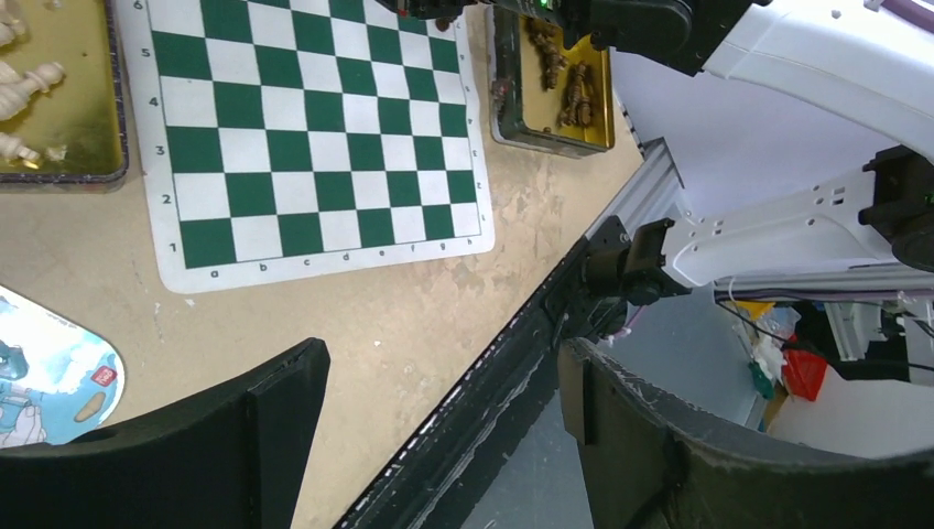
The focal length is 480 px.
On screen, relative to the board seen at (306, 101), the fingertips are lower.
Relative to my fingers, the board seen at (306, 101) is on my left.
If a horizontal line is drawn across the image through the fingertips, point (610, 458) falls below it.
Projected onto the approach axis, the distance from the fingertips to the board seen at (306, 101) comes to 32 cm.
